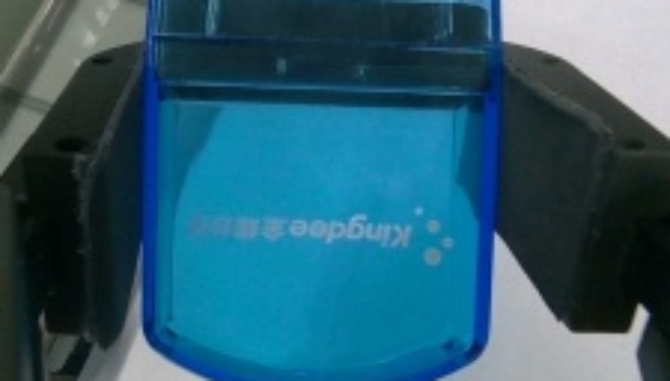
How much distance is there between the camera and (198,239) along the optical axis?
0.273 ft

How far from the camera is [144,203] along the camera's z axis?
0.083 metres

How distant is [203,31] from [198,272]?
3.2cm

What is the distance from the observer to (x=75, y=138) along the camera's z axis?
0.069 m

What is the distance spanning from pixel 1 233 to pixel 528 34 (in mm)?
186

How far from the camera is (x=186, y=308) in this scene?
83 millimetres

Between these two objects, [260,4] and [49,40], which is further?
[49,40]

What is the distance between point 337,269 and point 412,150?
0.018 m

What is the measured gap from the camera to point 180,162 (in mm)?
83

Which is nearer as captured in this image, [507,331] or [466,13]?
[466,13]

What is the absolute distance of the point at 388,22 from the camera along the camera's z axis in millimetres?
86

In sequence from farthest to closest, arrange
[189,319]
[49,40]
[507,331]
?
1. [49,40]
2. [507,331]
3. [189,319]

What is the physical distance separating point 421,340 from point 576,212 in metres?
0.025

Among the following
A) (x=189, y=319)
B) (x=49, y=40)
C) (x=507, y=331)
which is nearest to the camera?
(x=189, y=319)

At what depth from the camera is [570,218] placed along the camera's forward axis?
3.16 inches

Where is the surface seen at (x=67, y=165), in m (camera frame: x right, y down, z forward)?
(-0.028, -0.003, 0.065)

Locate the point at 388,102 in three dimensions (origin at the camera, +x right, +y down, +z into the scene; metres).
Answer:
(0.007, -0.012, 0.086)

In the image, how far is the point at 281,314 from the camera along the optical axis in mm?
84

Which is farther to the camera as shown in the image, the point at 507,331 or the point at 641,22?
the point at 641,22

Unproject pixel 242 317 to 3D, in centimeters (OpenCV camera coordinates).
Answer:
(-1.2, 1.6, 8.3)

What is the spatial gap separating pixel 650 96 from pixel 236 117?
16.4cm

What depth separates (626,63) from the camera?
20.8 cm

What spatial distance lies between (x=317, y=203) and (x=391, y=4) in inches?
1.12
